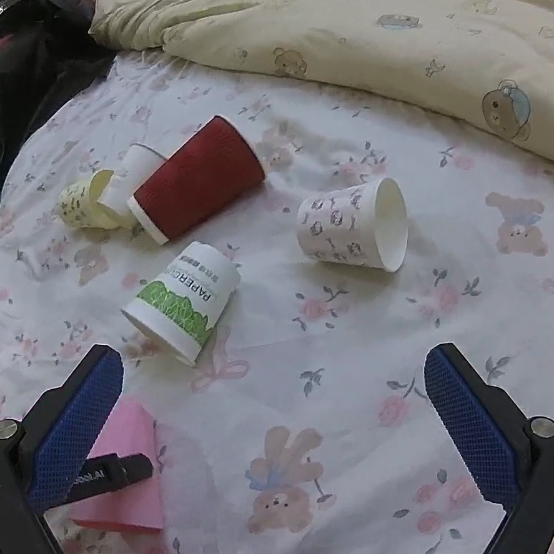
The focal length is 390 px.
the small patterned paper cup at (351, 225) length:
89 millimetres
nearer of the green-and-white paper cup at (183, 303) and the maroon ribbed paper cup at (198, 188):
the green-and-white paper cup
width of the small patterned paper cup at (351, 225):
60 millimetres
